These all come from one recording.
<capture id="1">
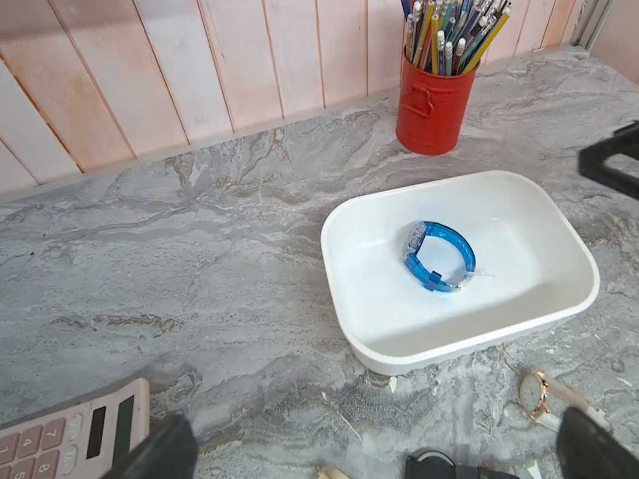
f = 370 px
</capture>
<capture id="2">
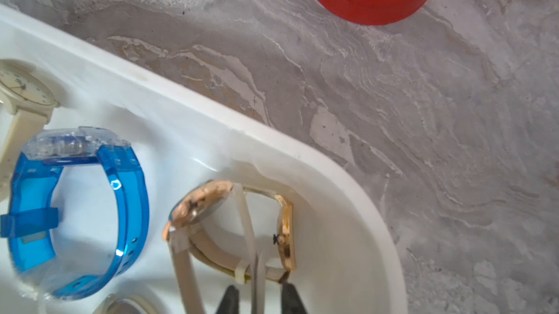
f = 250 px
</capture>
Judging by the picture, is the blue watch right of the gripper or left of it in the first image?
right
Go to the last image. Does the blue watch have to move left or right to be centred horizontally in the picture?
right
